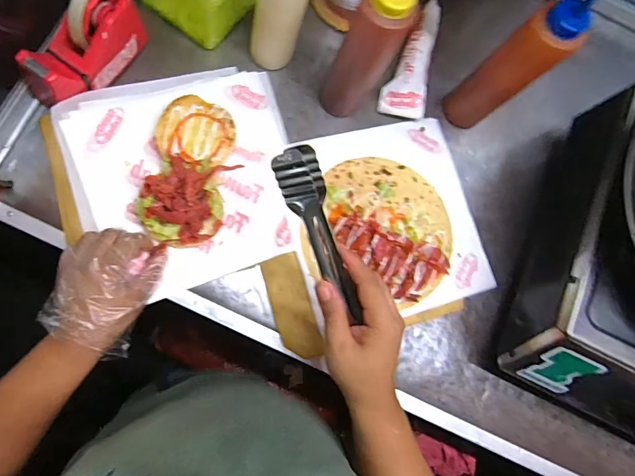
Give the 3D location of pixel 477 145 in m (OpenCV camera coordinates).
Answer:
(0.225, -0.134, 0.628)

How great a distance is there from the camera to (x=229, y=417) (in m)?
0.347

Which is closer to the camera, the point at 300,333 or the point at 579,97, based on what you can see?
the point at 300,333

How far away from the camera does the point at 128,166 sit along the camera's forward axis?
1.579ft

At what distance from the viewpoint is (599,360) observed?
1.568 feet

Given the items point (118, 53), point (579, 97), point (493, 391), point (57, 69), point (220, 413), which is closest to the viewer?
point (220, 413)

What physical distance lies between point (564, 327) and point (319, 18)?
50.0 cm

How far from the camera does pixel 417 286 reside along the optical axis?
54.0 cm

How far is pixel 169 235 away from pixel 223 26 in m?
0.299

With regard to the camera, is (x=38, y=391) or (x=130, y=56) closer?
(x=38, y=391)

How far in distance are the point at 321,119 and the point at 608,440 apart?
0.569 meters

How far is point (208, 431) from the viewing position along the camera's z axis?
311mm

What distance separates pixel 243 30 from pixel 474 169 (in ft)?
1.254

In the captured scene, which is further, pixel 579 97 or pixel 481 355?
pixel 579 97

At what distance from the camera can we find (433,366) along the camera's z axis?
1.786 feet

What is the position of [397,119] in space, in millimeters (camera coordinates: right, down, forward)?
(106, -165, 587)

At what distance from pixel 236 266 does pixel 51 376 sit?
0.235 m

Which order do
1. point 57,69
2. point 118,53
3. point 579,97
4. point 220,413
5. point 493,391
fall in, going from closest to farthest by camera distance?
point 220,413 → point 57,69 → point 118,53 → point 493,391 → point 579,97

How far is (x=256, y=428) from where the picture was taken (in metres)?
0.344

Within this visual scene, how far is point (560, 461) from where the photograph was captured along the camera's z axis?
561mm

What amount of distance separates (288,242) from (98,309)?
0.237 metres

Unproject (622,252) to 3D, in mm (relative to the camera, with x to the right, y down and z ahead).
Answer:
(318, 17, 485)

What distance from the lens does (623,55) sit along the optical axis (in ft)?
2.322
